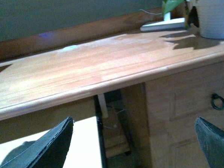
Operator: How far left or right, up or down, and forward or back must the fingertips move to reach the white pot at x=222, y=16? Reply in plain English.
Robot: Shift 25.9 cm to the right, 4.0 cm up and 36.1 cm forward.
